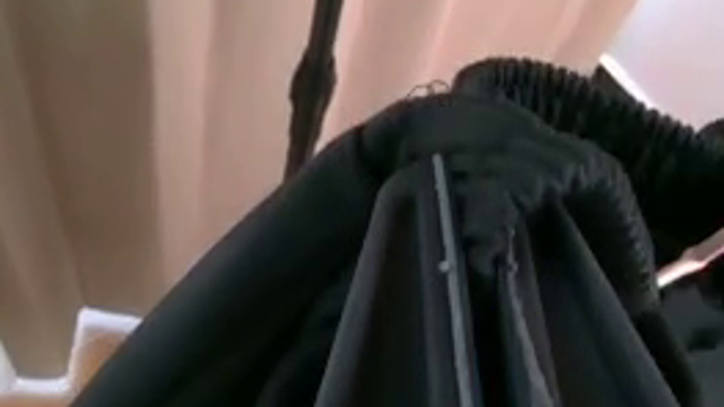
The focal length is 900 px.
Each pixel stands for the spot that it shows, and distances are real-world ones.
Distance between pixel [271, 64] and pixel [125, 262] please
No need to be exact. Straight line: 0.44 m.
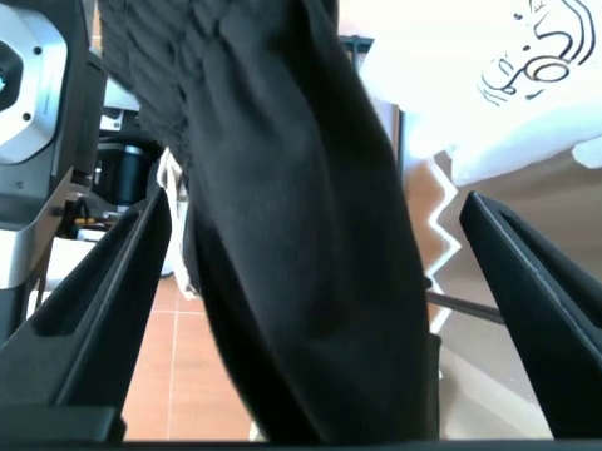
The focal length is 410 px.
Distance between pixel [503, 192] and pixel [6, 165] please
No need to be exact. Straight line: 1.08 m.
